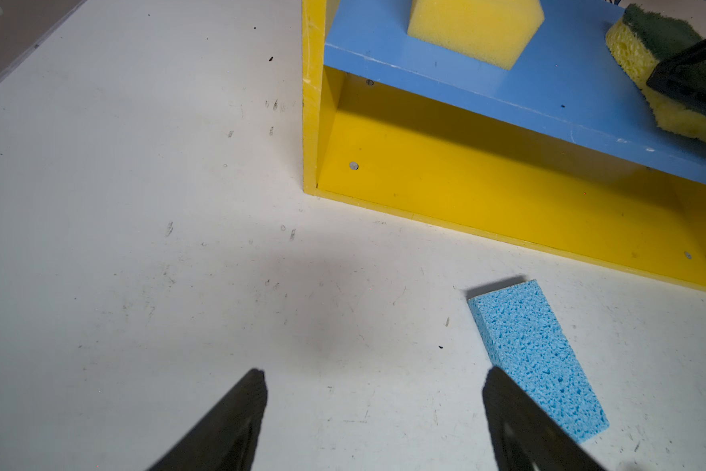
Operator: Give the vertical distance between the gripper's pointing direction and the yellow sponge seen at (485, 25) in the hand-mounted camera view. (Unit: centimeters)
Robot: That's 11.4 centimeters up, gripper frame.
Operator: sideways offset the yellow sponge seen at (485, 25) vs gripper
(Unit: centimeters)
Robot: About 6.5 centimeters to the right.
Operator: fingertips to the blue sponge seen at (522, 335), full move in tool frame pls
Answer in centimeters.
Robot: Shift 13.2 centimeters to the right, 10.0 centimeters down and 10.9 centimeters forward.
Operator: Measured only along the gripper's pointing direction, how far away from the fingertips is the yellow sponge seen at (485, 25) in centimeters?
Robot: I'd say 12.6 centimeters.
